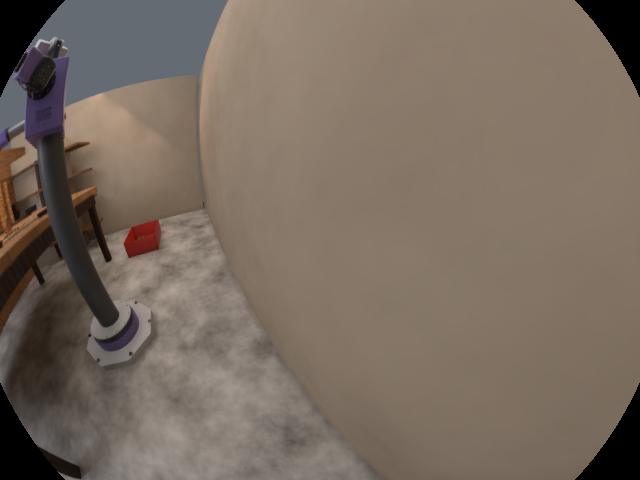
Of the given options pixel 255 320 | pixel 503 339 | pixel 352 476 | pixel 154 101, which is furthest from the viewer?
pixel 154 101

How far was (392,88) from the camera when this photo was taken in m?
0.159

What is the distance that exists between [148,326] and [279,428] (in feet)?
2.866

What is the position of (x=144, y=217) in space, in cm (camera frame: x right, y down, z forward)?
(-237.3, -30.4, 215.3)

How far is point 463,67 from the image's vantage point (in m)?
0.098

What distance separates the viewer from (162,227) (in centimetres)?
208.5

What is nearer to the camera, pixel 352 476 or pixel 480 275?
pixel 480 275

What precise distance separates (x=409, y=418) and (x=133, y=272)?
201.5 centimetres

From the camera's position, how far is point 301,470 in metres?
0.404

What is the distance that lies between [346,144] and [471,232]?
6.64 inches

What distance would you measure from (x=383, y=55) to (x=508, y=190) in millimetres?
172

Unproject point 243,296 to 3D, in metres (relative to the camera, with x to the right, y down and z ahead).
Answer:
(-0.473, 0.349, 1.216)

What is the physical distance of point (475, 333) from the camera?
0.481 ft

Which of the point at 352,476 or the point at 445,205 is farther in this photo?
the point at 352,476

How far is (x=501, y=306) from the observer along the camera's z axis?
0.405 feet

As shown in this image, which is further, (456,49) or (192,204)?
(192,204)

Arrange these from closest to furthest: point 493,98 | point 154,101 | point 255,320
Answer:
point 493,98 → point 255,320 → point 154,101

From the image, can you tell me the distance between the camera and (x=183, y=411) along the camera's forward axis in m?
0.528

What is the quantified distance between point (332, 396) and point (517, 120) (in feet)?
2.176

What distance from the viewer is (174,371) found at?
0.685 metres

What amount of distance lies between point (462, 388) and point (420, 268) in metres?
0.157

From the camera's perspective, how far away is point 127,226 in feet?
6.639

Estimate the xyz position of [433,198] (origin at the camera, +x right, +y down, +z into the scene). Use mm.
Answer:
(99, -36, 163)
